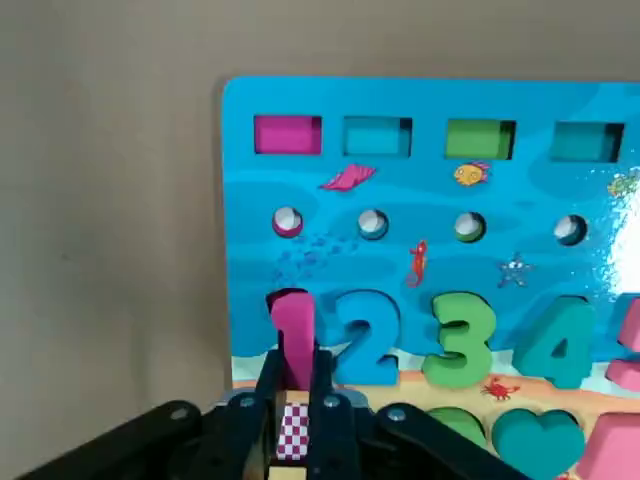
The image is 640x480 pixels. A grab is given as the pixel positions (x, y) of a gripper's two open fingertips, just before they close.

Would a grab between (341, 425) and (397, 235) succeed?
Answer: Yes

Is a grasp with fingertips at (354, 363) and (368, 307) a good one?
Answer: No

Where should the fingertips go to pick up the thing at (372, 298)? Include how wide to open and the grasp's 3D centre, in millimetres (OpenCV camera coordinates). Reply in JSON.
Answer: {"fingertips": [[367, 240], [368, 420]], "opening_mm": 80, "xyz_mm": [19, 37, 160]}

